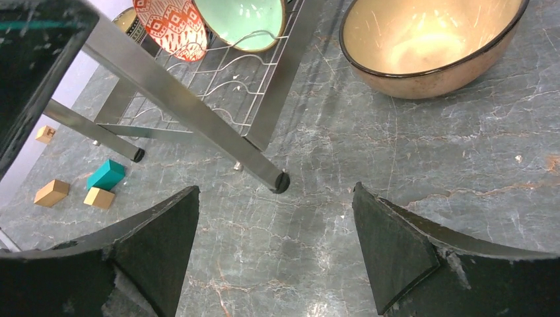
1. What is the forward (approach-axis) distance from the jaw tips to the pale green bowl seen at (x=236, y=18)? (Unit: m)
About 0.271 m.
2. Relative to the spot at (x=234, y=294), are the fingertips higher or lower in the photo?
In the photo, the fingertips appear higher than the spot at (x=234, y=294).
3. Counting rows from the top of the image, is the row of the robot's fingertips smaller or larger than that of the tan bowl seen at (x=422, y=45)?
The row number is larger for the robot's fingertips.
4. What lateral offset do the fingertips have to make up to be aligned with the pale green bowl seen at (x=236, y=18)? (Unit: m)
Approximately 0.050 m left.
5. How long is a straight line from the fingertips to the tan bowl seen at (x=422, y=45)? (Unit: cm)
Something like 22.0 cm.
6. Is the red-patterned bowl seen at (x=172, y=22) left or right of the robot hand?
The red-patterned bowl seen at (x=172, y=22)? left.
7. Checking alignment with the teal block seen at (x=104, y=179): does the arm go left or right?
Easy: left.
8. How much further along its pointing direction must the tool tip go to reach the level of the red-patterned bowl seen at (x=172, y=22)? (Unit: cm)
Roughly 33.9 cm ahead of the tips.
